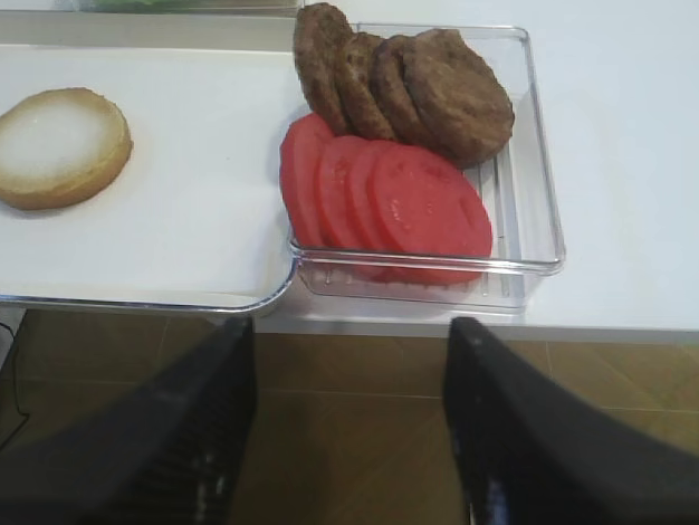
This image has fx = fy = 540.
How far does the camera sit from the meat patties at pixel 405,87 (centimetres)? Digits only.
30.7
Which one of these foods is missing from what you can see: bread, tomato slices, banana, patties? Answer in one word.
banana
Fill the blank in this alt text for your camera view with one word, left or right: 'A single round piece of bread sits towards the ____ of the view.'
left
What's the camera's distance to the counter at pixel 618,140 (centimetres)? Digits only.
36.2
Tell me the distance from the viewpoint to the surface at 1,347. I need it in centimetres. Digits only.
116.1
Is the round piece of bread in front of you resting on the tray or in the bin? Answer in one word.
tray
From the surface at 527,126, how far is the meat patties at pixel 405,87 (centimetres)? Digits only.
9.7
